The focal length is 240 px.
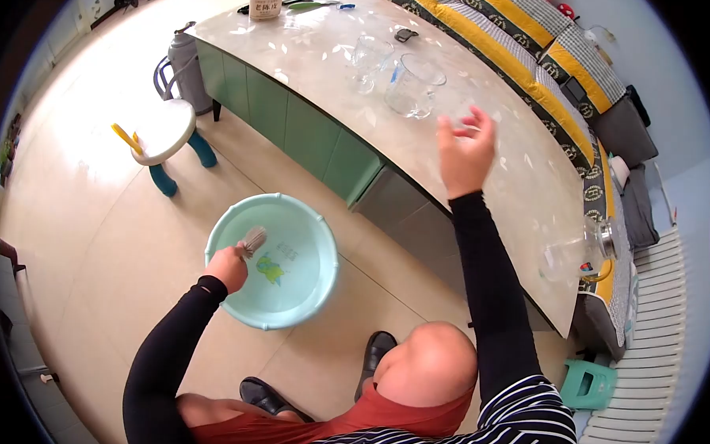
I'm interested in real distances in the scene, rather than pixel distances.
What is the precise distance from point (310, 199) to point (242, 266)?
0.367 m

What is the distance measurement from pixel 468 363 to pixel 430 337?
74mm

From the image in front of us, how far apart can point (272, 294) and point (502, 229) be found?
578mm

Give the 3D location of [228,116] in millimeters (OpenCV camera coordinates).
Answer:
(-463, -394, 750)

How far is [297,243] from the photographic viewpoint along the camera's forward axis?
69.5 cm

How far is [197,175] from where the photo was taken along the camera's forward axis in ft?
2.123

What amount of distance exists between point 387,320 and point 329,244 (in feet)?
0.983

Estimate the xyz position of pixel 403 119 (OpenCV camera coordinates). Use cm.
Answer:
(9.0, -19.2, 42.0)

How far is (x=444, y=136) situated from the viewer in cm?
30.5

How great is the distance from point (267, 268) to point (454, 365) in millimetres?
556

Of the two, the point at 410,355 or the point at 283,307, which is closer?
the point at 410,355

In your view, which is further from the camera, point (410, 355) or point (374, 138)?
point (374, 138)

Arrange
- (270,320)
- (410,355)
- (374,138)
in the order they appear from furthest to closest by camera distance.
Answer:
(270,320) → (374,138) → (410,355)

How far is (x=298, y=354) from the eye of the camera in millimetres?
635

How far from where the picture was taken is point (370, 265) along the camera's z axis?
2.456 ft

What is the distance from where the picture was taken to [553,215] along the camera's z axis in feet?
1.628

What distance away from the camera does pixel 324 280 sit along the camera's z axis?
63.0 cm

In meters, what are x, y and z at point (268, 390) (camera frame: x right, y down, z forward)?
(-0.250, 0.473, 0.535)

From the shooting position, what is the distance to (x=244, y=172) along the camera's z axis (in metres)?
0.719

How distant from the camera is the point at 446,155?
0.298 meters

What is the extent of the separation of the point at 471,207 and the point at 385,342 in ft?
1.679

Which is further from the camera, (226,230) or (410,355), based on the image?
(226,230)

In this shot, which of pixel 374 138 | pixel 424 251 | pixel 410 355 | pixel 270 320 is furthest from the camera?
pixel 424 251
